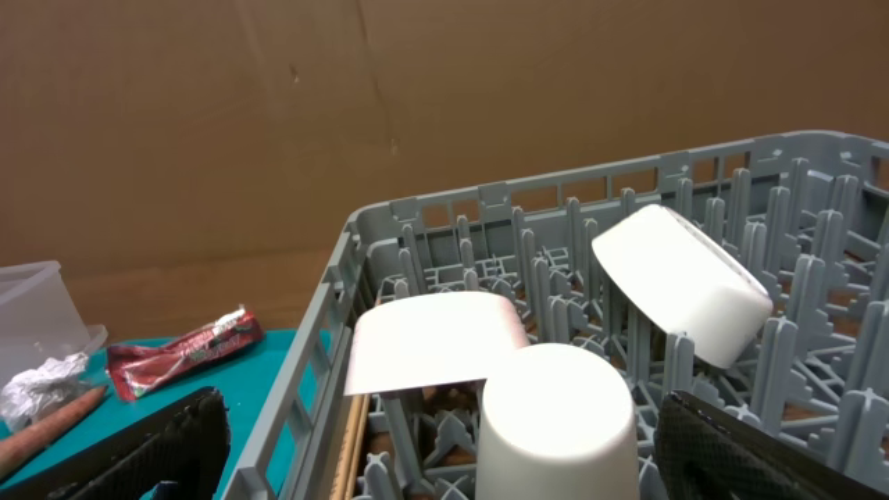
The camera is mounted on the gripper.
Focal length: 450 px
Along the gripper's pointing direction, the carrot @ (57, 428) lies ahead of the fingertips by 20.4 cm.
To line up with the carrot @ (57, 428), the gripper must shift left.
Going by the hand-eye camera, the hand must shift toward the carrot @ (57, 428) down.
